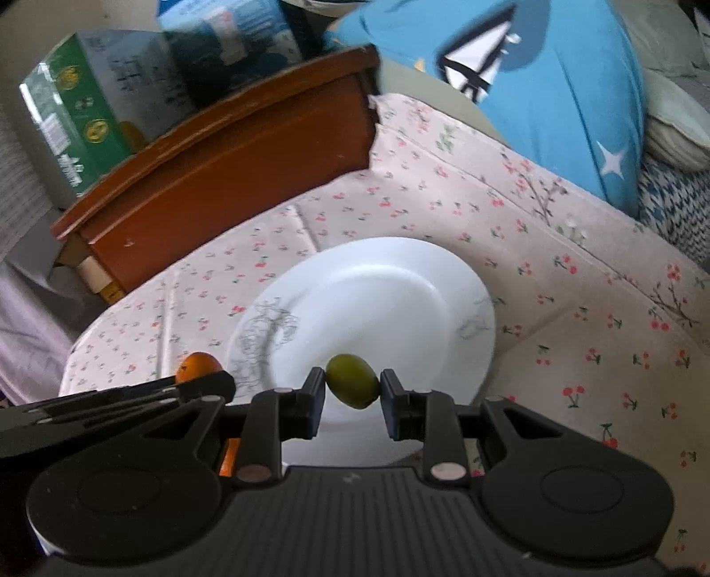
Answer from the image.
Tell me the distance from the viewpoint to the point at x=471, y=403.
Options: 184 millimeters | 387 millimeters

184 millimeters

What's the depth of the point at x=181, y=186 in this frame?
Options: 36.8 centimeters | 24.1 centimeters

36.8 centimeters

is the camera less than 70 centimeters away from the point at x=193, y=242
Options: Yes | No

Yes

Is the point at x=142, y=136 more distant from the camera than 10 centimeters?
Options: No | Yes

Yes

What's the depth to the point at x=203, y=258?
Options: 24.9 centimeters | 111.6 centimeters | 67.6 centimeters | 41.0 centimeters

41.0 centimeters

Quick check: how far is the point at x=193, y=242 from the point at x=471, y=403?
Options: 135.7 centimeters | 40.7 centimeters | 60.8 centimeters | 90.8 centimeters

40.7 centimeters

